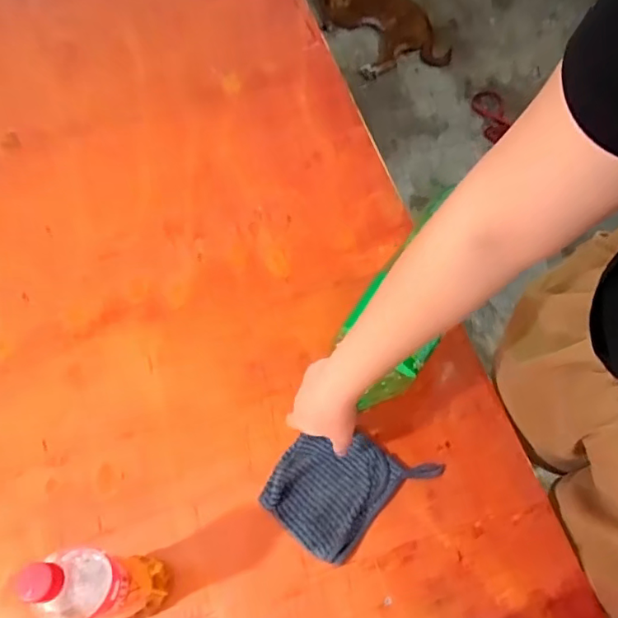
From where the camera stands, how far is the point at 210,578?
1.985 ft

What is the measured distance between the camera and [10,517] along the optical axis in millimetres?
662

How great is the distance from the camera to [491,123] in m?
1.68

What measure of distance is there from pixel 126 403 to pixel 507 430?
1.605 ft

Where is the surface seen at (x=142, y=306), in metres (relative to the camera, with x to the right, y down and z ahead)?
(-0.231, -0.002, 0.788)

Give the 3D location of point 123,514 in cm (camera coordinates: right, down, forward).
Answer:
(-21.9, 24.8, 65.4)

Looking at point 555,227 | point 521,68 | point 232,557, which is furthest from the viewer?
point 521,68

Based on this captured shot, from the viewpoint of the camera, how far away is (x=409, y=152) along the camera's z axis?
1.66 metres

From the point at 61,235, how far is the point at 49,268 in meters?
0.06

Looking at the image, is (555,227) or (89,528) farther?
(89,528)

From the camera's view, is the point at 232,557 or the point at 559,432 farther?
the point at 232,557

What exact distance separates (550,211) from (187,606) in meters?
0.56

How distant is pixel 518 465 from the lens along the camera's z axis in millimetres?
611

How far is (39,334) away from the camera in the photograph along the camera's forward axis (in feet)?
2.56

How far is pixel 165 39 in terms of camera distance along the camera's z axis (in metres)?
0.97

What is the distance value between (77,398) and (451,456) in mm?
490

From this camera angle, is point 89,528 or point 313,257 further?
point 313,257

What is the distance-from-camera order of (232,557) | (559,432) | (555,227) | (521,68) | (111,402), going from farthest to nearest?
1. (521,68)
2. (111,402)
3. (232,557)
4. (559,432)
5. (555,227)

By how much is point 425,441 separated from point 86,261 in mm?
555

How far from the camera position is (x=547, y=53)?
5.234ft

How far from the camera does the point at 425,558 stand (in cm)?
57.8

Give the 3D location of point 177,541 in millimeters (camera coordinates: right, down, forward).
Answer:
(-150, 273, 628)

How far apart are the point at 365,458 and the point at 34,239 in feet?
2.02
